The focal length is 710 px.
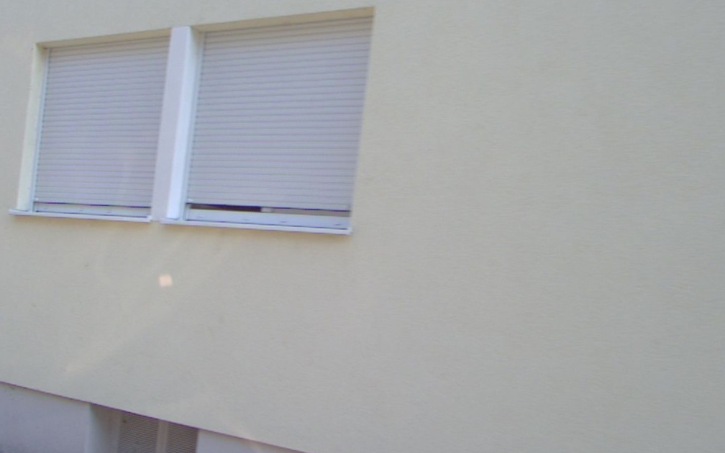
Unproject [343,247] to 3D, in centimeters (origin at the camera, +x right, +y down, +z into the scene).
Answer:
(-12, 12, 419)

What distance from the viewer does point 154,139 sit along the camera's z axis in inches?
198

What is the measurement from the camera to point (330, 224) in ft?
14.4

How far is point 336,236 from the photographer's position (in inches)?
165

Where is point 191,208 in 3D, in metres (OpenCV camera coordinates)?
(-1.18, -0.11, 4.84)

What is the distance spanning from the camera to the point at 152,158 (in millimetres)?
5012

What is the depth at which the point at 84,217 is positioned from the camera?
5.31m

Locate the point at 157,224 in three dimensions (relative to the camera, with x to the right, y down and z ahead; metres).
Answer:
(-1.40, -0.01, 4.77)

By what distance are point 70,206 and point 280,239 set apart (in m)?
1.94

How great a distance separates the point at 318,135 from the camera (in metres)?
4.50

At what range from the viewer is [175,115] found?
4.85 meters

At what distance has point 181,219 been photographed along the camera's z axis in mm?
4840

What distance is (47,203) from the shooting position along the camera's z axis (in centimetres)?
543
